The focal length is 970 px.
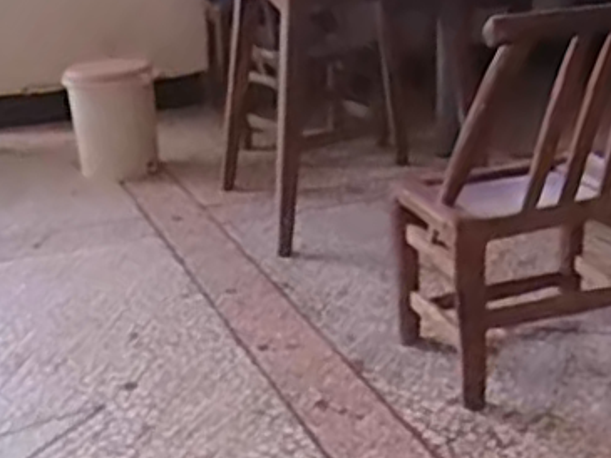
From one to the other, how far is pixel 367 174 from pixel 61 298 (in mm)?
1006

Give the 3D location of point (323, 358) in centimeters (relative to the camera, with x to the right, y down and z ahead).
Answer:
(3.4, 23.0, 173.0)

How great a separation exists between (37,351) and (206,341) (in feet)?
1.024

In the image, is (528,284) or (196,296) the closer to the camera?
(528,284)

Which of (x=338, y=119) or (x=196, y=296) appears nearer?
(x=196, y=296)

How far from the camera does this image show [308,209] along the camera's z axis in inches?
95.63

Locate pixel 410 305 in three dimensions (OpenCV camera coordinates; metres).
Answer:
(0.188, 0.135, 1.713)

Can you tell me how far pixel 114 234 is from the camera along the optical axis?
2432 mm

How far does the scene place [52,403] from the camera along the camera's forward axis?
165.6 centimetres

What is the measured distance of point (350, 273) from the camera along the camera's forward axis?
2108 mm

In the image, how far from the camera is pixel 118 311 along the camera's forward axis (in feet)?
6.498

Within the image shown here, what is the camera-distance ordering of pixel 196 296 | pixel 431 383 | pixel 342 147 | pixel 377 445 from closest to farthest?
pixel 377 445 → pixel 431 383 → pixel 196 296 → pixel 342 147

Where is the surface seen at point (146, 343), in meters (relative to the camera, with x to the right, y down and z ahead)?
(-0.290, 0.211, 1.834)

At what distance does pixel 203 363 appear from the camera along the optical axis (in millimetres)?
1741

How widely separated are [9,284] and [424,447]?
111.1cm

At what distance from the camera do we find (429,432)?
4.858 feet

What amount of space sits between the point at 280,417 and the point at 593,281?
0.617m

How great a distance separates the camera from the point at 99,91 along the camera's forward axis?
282.5 cm

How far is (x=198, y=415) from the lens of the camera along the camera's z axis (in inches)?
61.96

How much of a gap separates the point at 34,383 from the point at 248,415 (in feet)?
1.321

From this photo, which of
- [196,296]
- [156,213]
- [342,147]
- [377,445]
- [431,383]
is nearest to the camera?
[377,445]

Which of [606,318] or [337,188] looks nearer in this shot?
[606,318]

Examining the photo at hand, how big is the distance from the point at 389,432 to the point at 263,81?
1.508 meters
